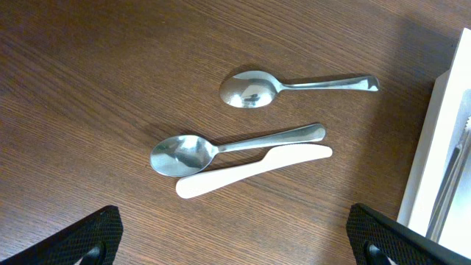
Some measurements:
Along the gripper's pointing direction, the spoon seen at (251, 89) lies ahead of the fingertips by 7.4 inches.
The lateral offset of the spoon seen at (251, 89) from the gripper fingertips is 0.7 inches right.
